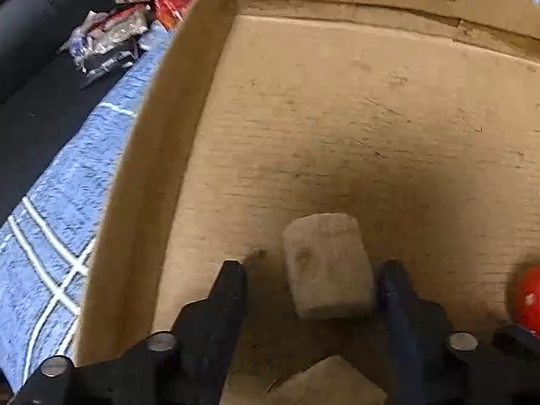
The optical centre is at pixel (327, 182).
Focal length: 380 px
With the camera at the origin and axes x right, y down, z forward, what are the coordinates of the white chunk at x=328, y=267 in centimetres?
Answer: 0.5, 2.7, 10.6
